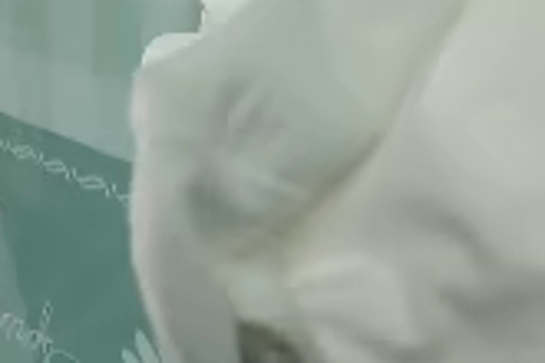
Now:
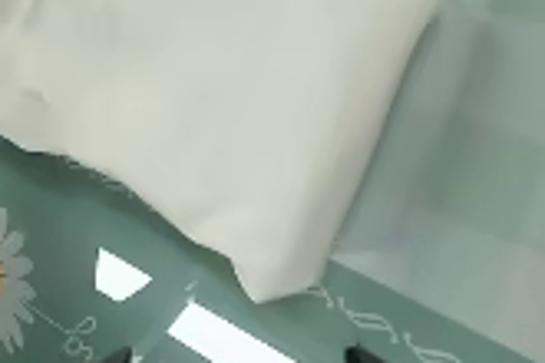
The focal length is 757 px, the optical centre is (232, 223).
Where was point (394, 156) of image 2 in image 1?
out of view
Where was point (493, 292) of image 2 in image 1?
out of view
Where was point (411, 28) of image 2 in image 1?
out of view
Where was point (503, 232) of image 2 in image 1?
out of view
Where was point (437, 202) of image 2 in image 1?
out of view
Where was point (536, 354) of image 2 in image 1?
out of view
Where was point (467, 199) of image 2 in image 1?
out of view
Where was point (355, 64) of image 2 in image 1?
out of view
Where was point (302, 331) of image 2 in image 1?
out of view
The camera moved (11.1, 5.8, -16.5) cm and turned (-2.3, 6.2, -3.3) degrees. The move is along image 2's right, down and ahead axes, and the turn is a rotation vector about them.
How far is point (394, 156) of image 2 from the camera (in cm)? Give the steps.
Same point in image 1: out of view, so can't triangulate
Depth ≈ 31.5 cm
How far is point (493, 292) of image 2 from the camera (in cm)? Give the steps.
Same point in image 1: out of view, so can't triangulate
Depth ≈ 29.4 cm
